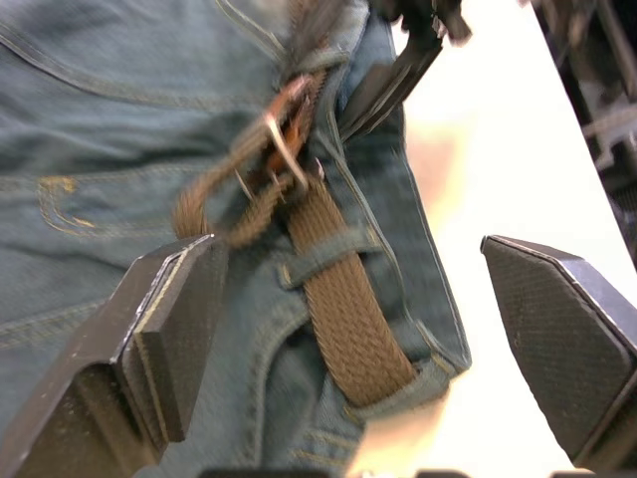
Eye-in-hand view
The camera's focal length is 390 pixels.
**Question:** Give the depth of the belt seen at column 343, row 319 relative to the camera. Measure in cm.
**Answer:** 18.6

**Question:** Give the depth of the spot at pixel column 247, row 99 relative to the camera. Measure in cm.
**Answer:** 26.0

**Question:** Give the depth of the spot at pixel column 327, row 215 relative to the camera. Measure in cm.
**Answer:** 20.3

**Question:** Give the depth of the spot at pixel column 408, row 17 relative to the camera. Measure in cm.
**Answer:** 20.7

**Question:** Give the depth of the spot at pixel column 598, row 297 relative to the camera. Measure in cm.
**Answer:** 6.4

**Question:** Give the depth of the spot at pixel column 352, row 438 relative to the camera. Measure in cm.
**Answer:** 17.7

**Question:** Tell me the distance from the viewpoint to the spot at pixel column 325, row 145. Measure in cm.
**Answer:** 21.5

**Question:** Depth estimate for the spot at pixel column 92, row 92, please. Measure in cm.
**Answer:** 24.4

